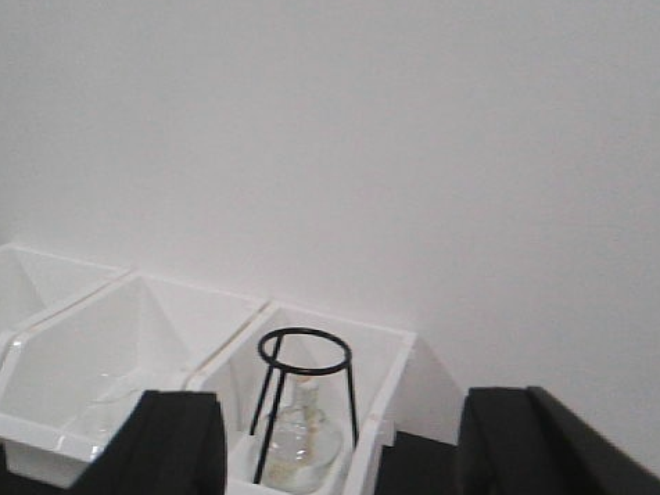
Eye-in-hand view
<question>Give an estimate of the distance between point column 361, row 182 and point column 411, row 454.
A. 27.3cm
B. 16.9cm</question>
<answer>A. 27.3cm</answer>
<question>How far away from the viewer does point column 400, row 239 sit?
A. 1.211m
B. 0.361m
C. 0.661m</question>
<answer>C. 0.661m</answer>
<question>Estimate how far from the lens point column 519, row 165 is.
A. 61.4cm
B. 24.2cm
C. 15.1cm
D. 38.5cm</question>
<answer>A. 61.4cm</answer>
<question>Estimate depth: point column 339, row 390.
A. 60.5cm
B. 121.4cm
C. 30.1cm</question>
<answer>A. 60.5cm</answer>
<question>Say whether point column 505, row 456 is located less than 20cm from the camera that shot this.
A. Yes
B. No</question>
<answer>A. Yes</answer>
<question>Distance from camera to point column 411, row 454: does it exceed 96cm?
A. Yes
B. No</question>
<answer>B. No</answer>
